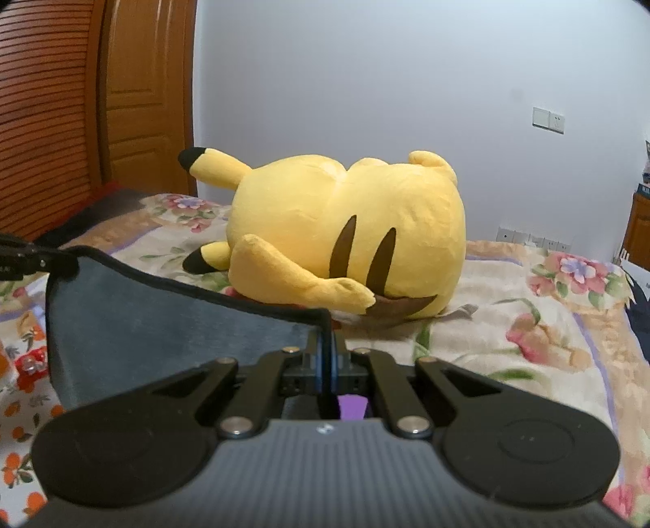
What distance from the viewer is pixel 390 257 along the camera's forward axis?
37.6 centimetres

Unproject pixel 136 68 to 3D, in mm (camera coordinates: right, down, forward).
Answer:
(-1019, -1061, 1113)

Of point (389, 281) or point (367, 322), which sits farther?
point (367, 322)

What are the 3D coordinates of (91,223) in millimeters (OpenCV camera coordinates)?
(-645, -117, 638)

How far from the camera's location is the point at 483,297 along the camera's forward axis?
48.9 centimetres

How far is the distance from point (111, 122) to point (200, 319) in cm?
156.9

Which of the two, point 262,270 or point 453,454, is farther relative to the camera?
point 262,270

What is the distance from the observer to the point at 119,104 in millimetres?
1113

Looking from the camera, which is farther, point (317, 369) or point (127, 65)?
point (127, 65)

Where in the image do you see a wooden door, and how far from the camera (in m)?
(142, 101), 1.242 m

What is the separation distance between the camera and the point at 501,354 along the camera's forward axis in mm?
364

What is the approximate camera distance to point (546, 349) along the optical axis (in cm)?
36.4

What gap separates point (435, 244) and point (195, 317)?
0.951 feet

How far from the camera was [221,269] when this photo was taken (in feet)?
1.850

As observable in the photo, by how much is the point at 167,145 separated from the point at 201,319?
1.752 m

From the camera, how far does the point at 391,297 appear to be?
1.293ft

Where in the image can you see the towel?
[162, 321]

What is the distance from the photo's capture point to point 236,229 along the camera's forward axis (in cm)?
45.1

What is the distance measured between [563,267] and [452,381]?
2.355 feet
